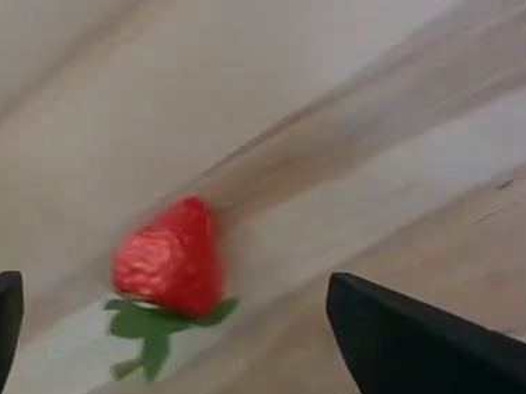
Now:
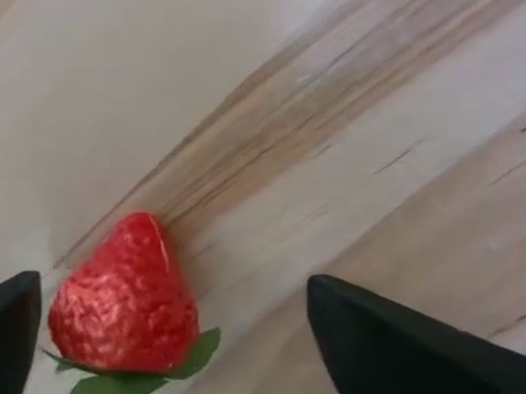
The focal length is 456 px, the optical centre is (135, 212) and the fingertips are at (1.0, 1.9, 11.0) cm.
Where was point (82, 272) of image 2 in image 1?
[144, 228]
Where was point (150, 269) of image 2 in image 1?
[196, 235]
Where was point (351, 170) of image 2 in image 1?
[360, 193]
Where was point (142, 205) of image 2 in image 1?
[196, 193]
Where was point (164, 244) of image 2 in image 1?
[209, 222]
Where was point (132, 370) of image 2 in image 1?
[170, 302]
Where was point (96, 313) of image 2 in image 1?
[152, 255]
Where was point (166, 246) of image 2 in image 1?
[210, 224]
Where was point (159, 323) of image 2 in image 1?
[196, 272]
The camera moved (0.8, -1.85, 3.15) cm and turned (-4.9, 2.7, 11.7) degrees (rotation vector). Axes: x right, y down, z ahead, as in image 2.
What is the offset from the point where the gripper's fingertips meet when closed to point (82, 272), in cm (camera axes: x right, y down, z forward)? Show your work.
Same point in image 1: (144, 228)
Lens distortion: small
Corrected for the turn = (144, 228) rotated by (4.9, -2.7, -11.7) degrees = (122, 189)
Disparity in y = 189 − 272 = -83 px
Pixels from centre = 189 − 212 = -23 px
Depth = (focal length × move down − pixels from centre × move ahead) / disparity = (456 × (-1.85) − (-23) × 3.15) / (-83) = (-843.6 − (-72.45)) / (-83) = -771.15 / (-83) = 9.3 cm
Right of the camera = (x − centre x) × depth / focal length = (82 − 135) × 9.3 / 456 = -1.1 cm
Down from the camera = (y − centre y) × depth / focal length = (272 − 212) × 9.3 / 456 = 1.2 cm
Offset = (right, down, depth) − fingertips = (-1.1, 1.2, 9.3) − (1.0, 1.9, 11.0) = (-2.1, -0.7, -1.7) cm
Between the fingers? maybe
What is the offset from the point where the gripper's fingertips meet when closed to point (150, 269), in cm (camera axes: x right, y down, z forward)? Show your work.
Same point in image 1: (196, 235)
Lens distortion: small
Corrected for the turn = (196, 235) rotated by (4.9, -2.7, -11.7) degrees = (174, 186)
Disparity in y = 186 − 269 = -83 px
Pixels from centre = 186 − 212 = -26 px
Depth = (focal length × move down − pixels from centre × move ahead) / disparity = (456 × (-1.85) − (-26) × 3.15) / (-83) = (-843.6 − (-81.9)) / (-83) = -761.7 / (-83) = 9.2 cm
Right of the camera = (x − centre x) × depth / focal length = (150 − 135) × 9.2 / 456 = 0.3 cm
Down from the camera = (y − centre y) × depth / focal length = (269 − 212) × 9.2 / 456 = 1.1 cm
Offset = (right, down, depth) − fingertips = (0.3, 1.1, 9.2) − (1.0, 1.9, 11.0) = (-0.7, -0.8, -1.8) cm
Between the fingers? maybe
